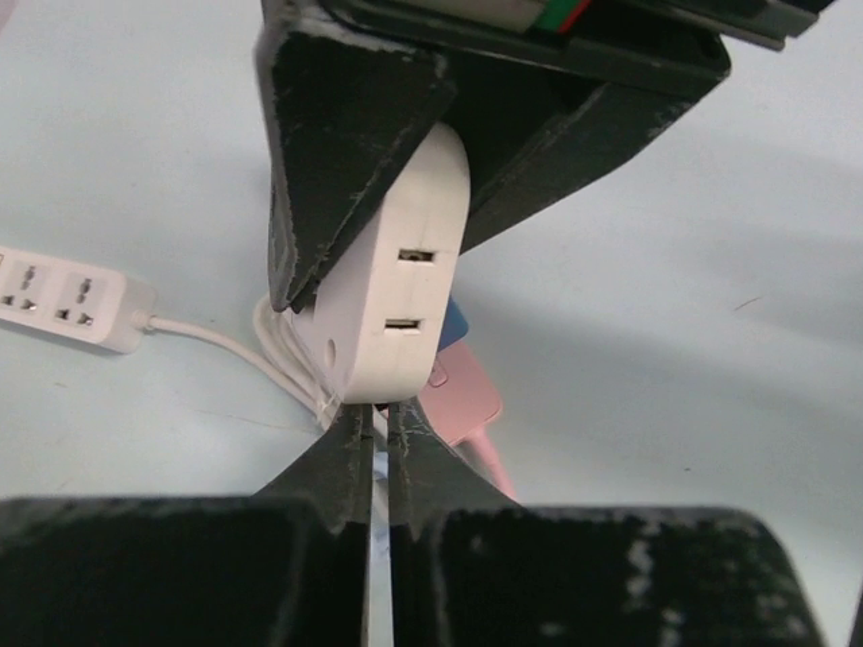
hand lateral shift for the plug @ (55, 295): Left by 22cm
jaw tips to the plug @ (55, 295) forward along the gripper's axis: 18cm
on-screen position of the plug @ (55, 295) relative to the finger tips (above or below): Above
